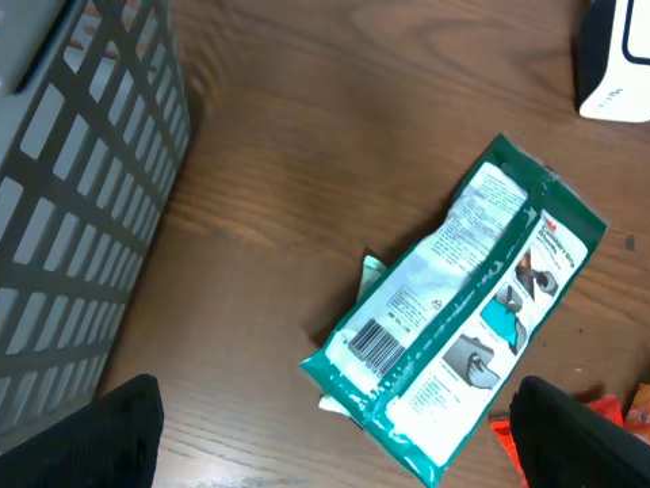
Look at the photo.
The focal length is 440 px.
The depth of the spot at pixel (x=122, y=155) exceeds that of the spot at pixel (x=50, y=130) by 3 in.
distance from the spot at pixel (x=302, y=96) to the spot at pixel (x=94, y=208) is roughly 10 in
The camera's distance to the spot at pixel (x=302, y=96) comes out to 17 in.
The range from the camera to the spot at pixel (x=522, y=38) is 18 in.
